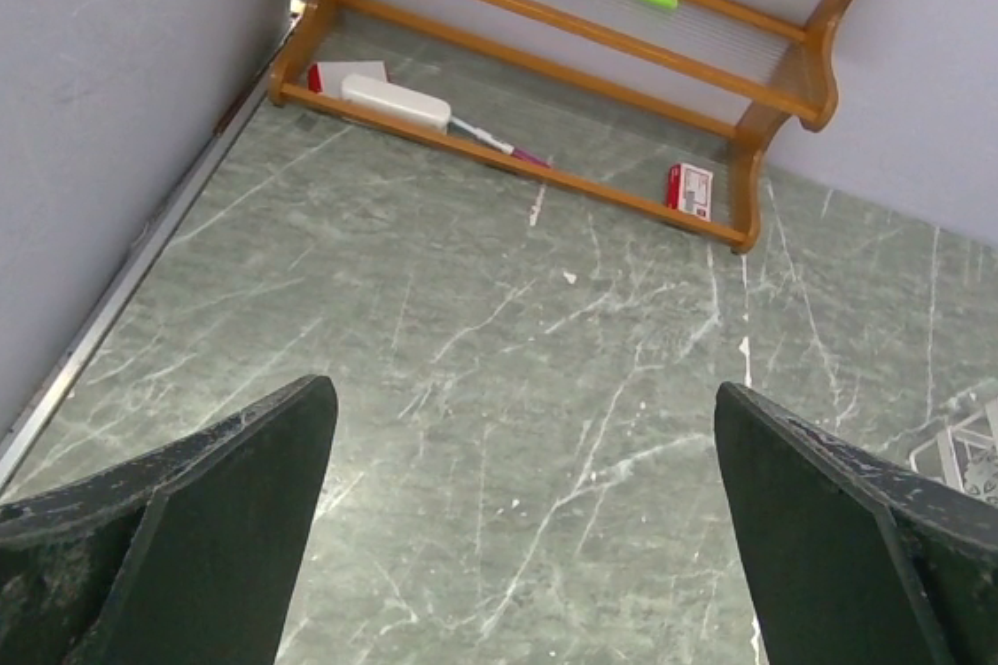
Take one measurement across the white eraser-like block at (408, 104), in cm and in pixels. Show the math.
Physical size ≈ 10.2 cm
Opposite edges: (343, 84), (450, 118)
Apparent size = √((450 - 343)² + (118 - 84)²) = 112 px
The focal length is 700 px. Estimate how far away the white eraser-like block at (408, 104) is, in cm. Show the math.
Distance from the camera = focal length · physical size / apparent size = 700 · 10.2 / 112 = 63.7 cm
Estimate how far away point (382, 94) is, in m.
0.65
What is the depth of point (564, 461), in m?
0.53
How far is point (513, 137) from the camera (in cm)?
71.9
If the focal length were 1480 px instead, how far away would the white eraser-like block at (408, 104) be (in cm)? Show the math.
Distance from the camera = focal length · physical size / apparent size = 1480 · 10.2 / 112 = 134.8 cm
